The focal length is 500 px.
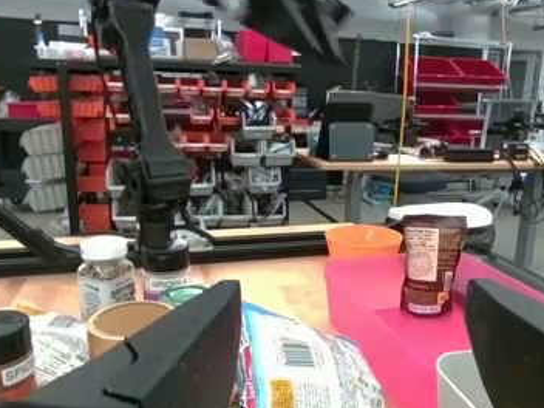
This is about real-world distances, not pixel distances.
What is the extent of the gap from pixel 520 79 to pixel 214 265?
5700 millimetres

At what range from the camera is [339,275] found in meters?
0.538

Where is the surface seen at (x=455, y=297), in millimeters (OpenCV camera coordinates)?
(230, 117, 607)

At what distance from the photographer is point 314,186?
14.492 ft

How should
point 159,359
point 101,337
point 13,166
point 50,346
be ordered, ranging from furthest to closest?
point 13,166, point 50,346, point 101,337, point 159,359

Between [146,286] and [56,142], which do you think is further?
[56,142]

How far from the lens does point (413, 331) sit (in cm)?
55.1

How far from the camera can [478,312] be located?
9.7 cm

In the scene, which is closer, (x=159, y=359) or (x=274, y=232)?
(x=159, y=359)

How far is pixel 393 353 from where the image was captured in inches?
15.96

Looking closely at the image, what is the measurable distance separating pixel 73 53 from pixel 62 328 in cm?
261.6

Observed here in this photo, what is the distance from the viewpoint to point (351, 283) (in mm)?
595

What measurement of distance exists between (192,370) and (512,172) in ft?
9.245

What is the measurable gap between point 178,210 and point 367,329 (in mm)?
405

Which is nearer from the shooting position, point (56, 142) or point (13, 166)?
point (56, 142)

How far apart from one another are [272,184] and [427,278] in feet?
6.267

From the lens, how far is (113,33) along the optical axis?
2.411 ft

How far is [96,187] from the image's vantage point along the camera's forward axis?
285.8 centimetres

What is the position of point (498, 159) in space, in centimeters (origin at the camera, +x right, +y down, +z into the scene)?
(124.6, -24.2, 265.7)

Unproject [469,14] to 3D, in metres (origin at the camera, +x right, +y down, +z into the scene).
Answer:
(2.178, -2.088, 5.370)

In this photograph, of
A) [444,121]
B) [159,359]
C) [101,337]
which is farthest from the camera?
[444,121]

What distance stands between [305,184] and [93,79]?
2.095 metres

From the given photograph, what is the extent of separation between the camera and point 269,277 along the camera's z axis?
71.1 centimetres
